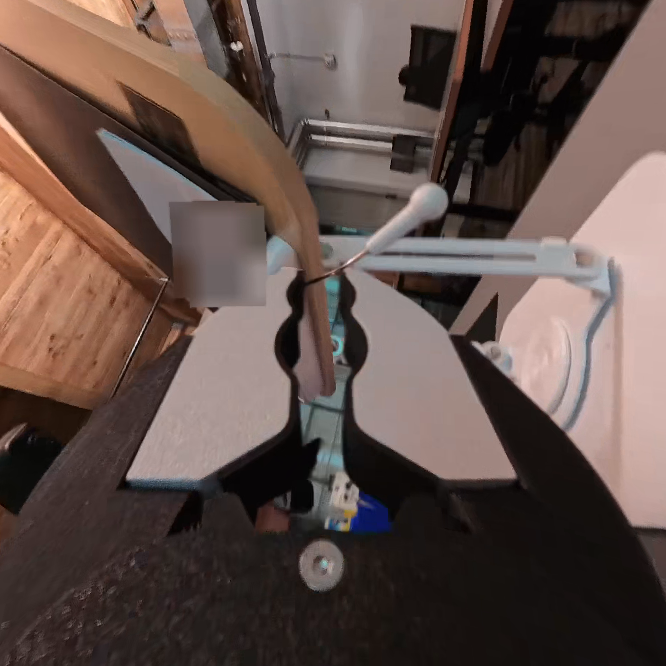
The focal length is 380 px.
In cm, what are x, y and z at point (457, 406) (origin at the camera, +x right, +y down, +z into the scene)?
(2.5, 1.4, 7.9)

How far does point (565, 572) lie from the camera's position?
0.057 m

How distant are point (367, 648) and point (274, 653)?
0.40 inches

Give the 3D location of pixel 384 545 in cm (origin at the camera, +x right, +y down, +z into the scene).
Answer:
(0.7, 2.8, 5.5)

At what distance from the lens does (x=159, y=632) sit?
0.047 metres

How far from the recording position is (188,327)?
4.744m

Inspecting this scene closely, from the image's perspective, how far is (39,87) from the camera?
198mm

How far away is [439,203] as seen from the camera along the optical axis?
15.0cm

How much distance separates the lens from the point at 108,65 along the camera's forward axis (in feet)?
0.438

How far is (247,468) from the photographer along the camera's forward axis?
6.8 centimetres

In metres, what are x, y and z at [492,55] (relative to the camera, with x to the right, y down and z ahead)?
(0.526, -0.928, 1.189)

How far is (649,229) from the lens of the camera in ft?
0.575

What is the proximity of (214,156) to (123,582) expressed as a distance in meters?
0.136

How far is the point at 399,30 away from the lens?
375.8 cm
